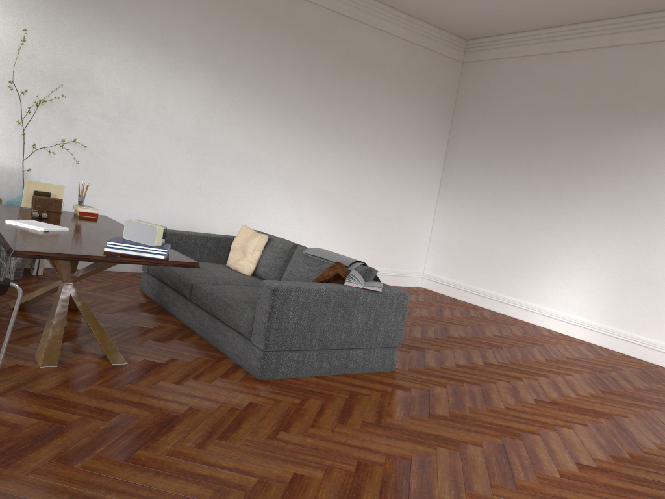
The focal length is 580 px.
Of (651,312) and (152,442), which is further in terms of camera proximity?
(651,312)

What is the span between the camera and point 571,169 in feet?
24.7

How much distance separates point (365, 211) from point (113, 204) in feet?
11.9

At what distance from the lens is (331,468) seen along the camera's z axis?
2780 mm

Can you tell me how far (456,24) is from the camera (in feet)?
27.6

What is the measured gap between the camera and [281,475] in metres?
2.63

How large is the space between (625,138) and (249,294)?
5.13m

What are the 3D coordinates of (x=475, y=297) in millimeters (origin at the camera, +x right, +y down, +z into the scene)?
(2144, 526, 8620)

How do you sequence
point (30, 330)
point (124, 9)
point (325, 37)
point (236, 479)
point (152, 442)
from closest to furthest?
1. point (236, 479)
2. point (152, 442)
3. point (30, 330)
4. point (124, 9)
5. point (325, 37)

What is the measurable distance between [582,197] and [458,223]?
205cm

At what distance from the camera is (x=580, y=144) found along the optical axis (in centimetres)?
743

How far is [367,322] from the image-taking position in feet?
14.1

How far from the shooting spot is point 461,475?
293 centimetres

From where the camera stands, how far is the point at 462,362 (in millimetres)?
5150

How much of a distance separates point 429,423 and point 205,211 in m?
4.49

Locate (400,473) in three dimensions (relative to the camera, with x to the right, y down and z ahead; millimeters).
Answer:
(336, 1044, 2847)

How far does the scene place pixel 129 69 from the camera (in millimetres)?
6322

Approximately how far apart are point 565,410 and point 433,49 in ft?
20.3

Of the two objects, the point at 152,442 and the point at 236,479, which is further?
the point at 152,442

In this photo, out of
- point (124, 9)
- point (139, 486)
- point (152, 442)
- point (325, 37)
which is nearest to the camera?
point (139, 486)

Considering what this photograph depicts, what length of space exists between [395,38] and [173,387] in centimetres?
654

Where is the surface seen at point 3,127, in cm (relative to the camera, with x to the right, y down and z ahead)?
(-328, -135, 575)

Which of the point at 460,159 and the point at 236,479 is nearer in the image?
the point at 236,479
